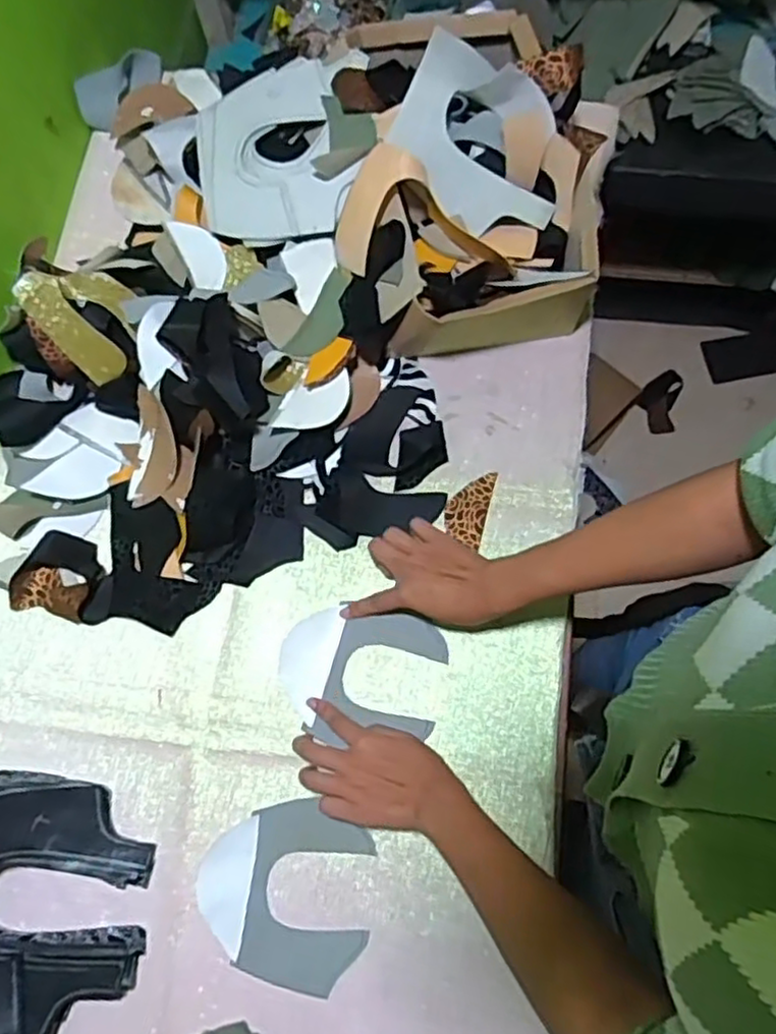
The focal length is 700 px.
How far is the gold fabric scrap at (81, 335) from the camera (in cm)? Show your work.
Edge pixels: (23, 274), (126, 370)
Actual span ≈ 13.7 cm
Apparent span = sqrt((126 - 23)^2 + (370 - 274)^2) = 141 px
Depth = focal length * actual span / apparent span = 700 * 13.7 / 141 = 68.0 cm
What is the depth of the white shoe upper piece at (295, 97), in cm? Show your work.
Edge pixels: (296, 58), (296, 238)
Actual span ≈ 18.8 cm
Apparent span = 238 - 58 = 180 px
Depth = focal length * actual span / apparent span = 700 * 18.8 / 180 = 73.1 cm
